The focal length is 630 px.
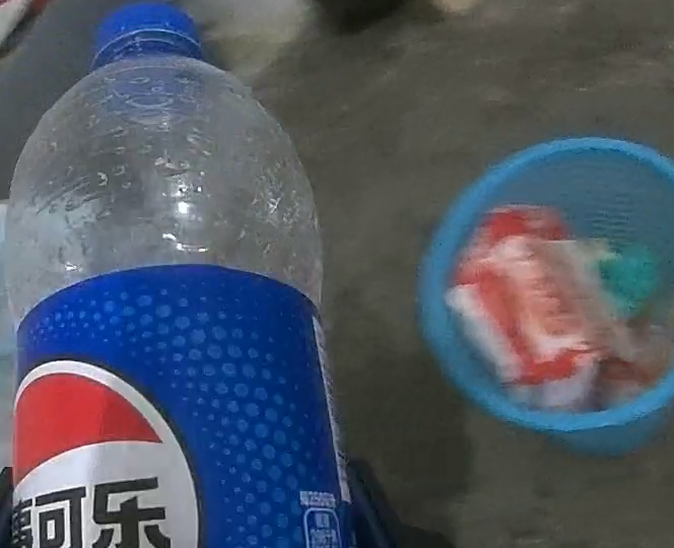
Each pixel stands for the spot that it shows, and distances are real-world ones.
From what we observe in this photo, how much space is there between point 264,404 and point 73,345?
3.1 cm

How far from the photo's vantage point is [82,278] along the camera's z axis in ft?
0.317

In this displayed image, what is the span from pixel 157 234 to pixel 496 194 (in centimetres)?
48.2

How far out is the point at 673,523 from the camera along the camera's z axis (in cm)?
50.7

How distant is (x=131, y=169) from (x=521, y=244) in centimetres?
47.2

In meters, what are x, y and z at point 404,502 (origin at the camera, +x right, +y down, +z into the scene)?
(0.082, 0.247, 0.657)

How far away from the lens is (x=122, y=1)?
108.7 centimetres

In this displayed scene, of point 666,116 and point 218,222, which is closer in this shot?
point 218,222

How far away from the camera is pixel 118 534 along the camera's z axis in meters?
0.076

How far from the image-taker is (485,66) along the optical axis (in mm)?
929

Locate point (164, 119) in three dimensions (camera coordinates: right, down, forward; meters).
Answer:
(-0.031, -0.030, 0.113)

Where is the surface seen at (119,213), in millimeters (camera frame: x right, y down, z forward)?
(-36, -11, 101)

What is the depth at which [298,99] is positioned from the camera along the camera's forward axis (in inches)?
44.49

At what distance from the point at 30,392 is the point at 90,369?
1.4 centimetres

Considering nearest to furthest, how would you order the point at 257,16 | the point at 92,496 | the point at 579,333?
the point at 92,496
the point at 579,333
the point at 257,16

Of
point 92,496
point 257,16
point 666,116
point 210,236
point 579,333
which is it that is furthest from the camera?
point 257,16

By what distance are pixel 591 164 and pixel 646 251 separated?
10.6cm

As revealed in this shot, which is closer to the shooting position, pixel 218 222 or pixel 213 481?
pixel 213 481

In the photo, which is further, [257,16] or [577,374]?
[257,16]

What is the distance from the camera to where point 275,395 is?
0.093 m

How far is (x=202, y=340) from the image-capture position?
0.300 ft

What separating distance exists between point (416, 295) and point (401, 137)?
281 mm

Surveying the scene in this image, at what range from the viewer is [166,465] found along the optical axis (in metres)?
0.081
